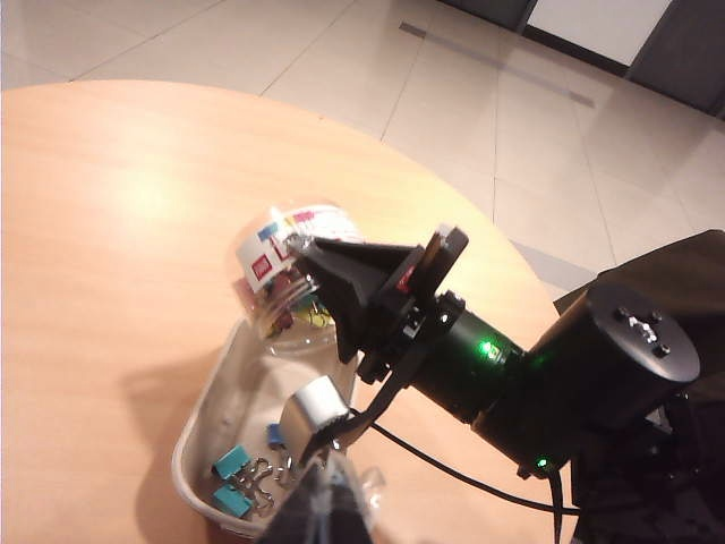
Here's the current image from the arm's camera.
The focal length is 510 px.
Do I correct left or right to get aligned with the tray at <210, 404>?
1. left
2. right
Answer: 1. left
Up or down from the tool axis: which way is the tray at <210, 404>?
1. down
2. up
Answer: 1. down
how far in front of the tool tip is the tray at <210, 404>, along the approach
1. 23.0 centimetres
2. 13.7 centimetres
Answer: 1. 23.0 centimetres
